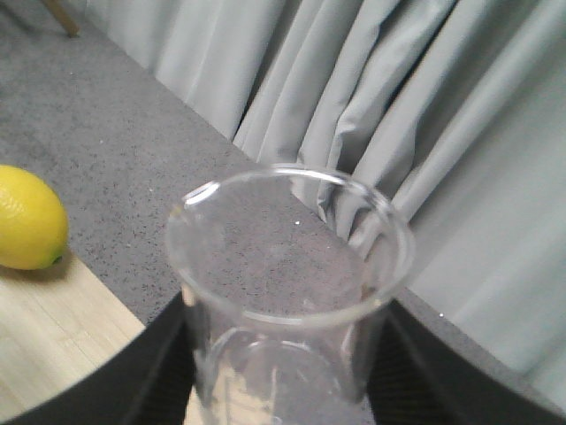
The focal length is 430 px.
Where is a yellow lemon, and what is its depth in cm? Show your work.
Location: (34, 227)
Edge pixels: (34, 174), (34, 268)
Size in pixels = 268 - 174 = 94 px
Actual size ~ 7.0 cm
Depth = focal length * actual size / size in pixels = 430 * 7.0 / 94 = 32.0 cm
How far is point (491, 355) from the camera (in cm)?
52.9
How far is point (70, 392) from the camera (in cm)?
6.9
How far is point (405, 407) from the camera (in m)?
0.09
